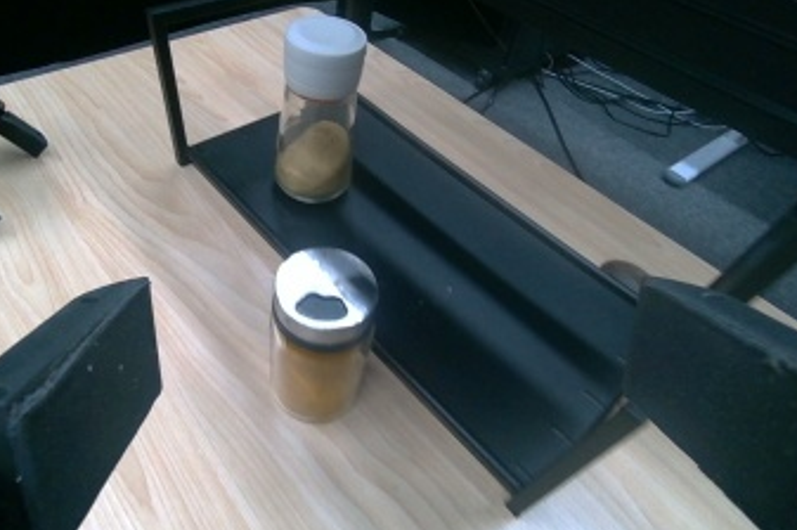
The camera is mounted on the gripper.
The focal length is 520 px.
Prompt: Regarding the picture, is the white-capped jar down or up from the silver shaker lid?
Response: up

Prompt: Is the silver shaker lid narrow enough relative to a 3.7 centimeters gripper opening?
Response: nope

